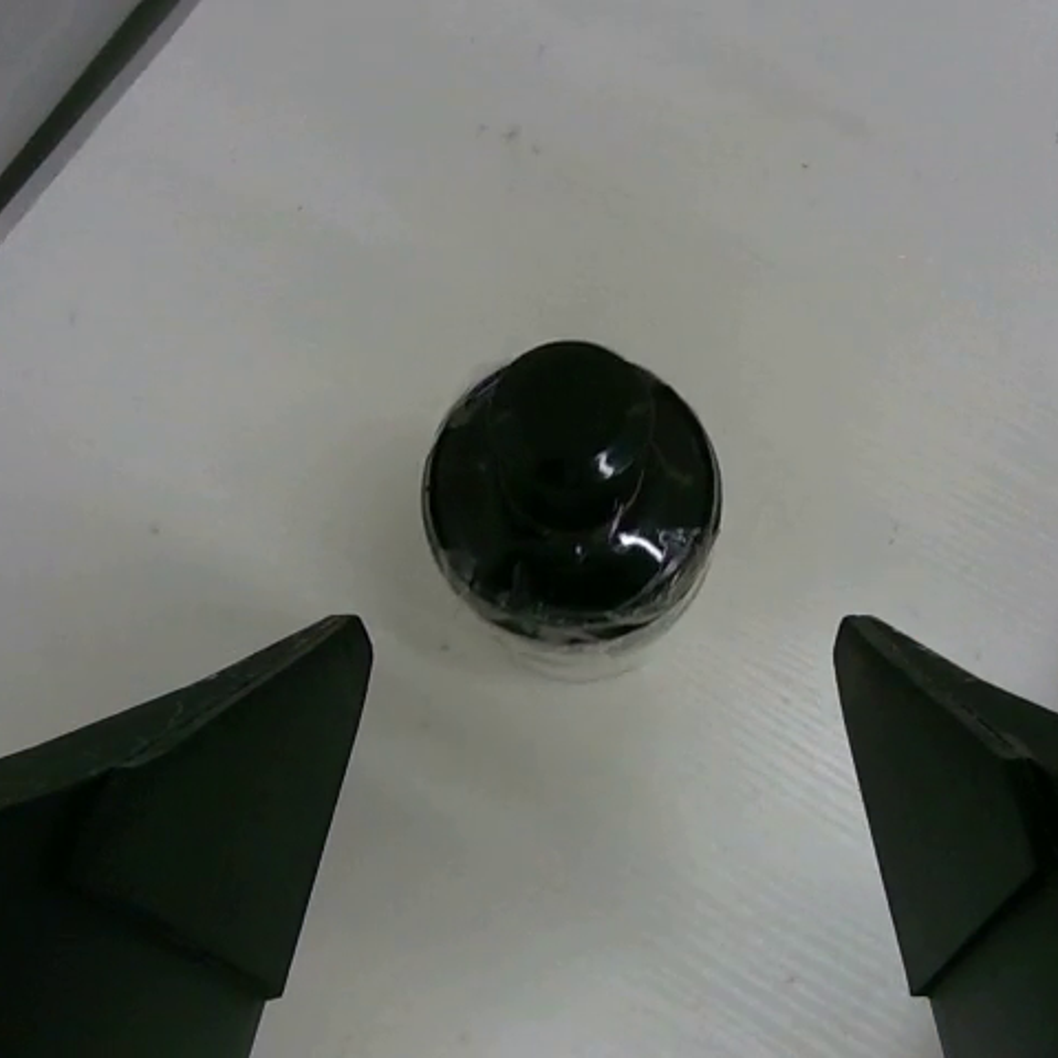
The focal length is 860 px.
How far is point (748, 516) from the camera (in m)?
0.275
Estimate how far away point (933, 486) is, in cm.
27.9
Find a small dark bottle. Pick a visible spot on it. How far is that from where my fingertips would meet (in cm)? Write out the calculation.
Where the fingertips would meet: pixel (598, 637), depth ≈ 14.9 cm
Small dark bottle: pixel (569, 490), depth ≈ 13.5 cm
Forward = object depth - fingertip depth = 13.5 - 14.9 = -1.4 cm
Right of the fingertips ≈ -0.4 cm
Down from the fingertips ≈ -2.5 cm
Straight-line distance = √(forward² + right² + down²) = √((-1.4)² + (-0.4)² + (-2.5)²) = 2.9 cm
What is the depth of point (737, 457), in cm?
27.9
